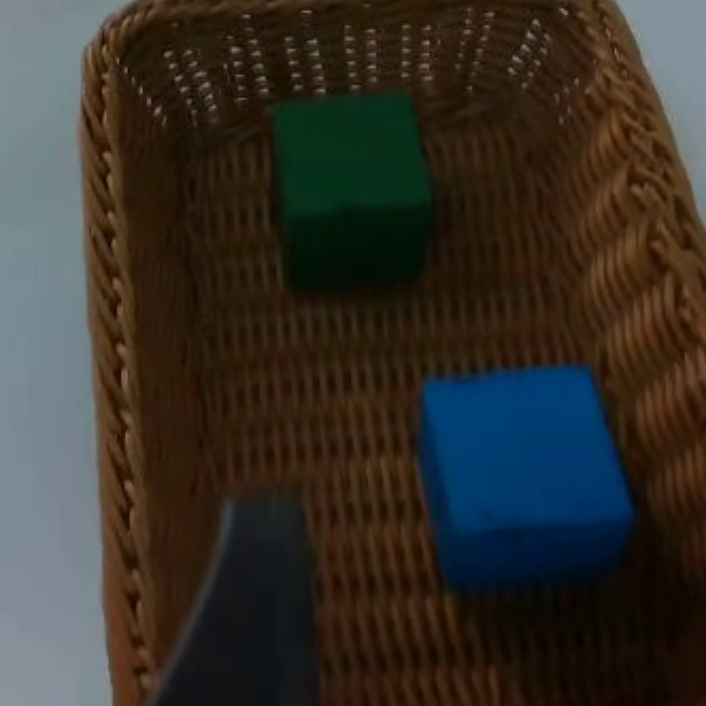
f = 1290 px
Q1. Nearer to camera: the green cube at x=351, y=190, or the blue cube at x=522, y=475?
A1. the blue cube

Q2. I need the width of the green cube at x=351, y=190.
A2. approximately 51 mm

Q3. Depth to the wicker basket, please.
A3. approximately 405 mm

